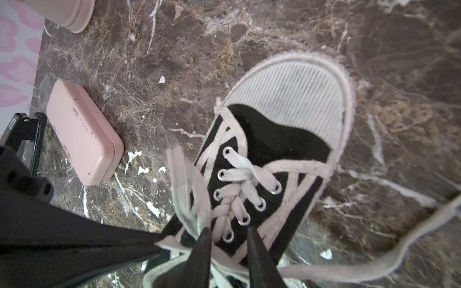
- What's the overall length of the pink case at column 90, row 140?
- Approximately 16.3cm.
- the pink case at column 90, row 140, width
- Approximately 7.5cm.
- How far off is the shoe at column 257, row 179 from whoever took this picture?
- Approximately 10.5cm.
- Please give distance of the pink case at column 90, row 140 from the shoe at column 257, row 179.
- Approximately 22.6cm.
